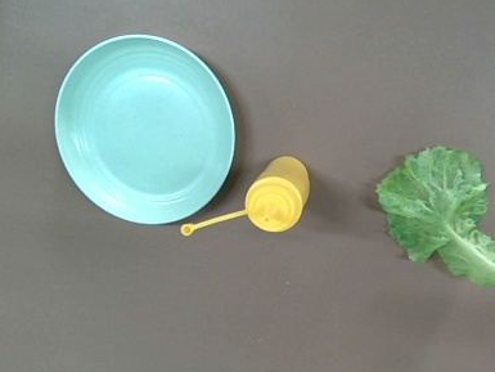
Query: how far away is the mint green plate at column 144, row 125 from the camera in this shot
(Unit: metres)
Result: Somewhere near 0.545m.
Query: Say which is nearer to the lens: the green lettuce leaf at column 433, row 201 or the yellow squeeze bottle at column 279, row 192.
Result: Should be the yellow squeeze bottle.
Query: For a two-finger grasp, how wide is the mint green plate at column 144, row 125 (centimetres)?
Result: Approximately 19.6cm.
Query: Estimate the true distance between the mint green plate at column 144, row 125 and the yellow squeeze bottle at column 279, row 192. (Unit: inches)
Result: It's about 8.8in.
